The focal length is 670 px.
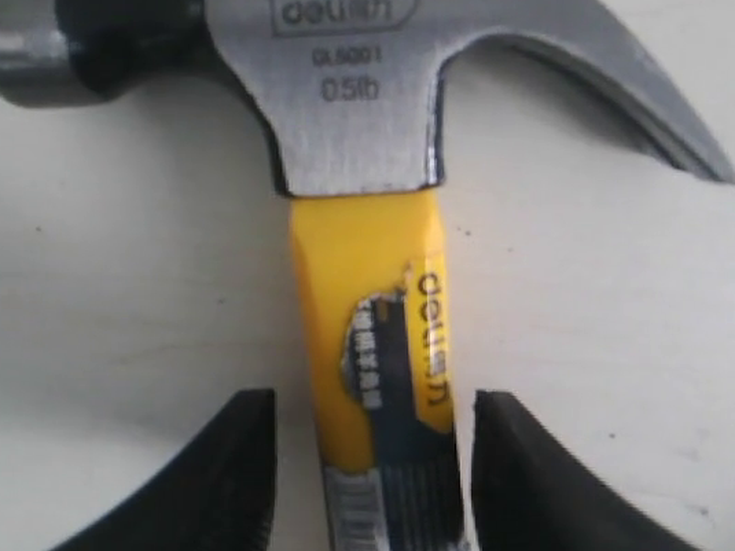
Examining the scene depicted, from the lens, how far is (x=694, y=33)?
118mm

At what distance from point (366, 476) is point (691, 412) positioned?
2.70 inches

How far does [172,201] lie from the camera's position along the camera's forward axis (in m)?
0.124

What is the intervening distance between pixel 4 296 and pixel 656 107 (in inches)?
4.65

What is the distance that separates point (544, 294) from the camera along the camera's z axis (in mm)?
129

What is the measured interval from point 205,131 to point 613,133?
0.241ft

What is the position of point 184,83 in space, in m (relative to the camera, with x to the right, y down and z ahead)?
(-0.032, -0.034, 0.119)

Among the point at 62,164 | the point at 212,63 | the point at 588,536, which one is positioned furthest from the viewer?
the point at 62,164

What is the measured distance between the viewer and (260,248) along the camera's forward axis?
126mm

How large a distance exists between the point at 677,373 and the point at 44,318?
12.2 cm

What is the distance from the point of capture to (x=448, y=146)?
0.122 metres

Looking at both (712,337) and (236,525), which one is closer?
(236,525)

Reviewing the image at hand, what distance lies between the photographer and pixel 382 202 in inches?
3.95

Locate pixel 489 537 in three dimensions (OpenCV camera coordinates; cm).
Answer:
(1.9, 4.1, 10.6)

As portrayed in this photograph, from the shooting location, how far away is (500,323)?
0.131 metres

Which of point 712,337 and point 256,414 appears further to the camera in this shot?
point 712,337

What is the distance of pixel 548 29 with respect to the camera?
0.093 metres

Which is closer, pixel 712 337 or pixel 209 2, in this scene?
pixel 209 2

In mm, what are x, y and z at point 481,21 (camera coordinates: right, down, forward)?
(15, -34, 91)

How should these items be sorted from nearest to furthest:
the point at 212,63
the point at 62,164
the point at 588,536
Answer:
the point at 588,536
the point at 212,63
the point at 62,164

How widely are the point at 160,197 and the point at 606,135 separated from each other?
0.269ft

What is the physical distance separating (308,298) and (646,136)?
0.199 ft

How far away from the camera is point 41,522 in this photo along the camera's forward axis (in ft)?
0.459
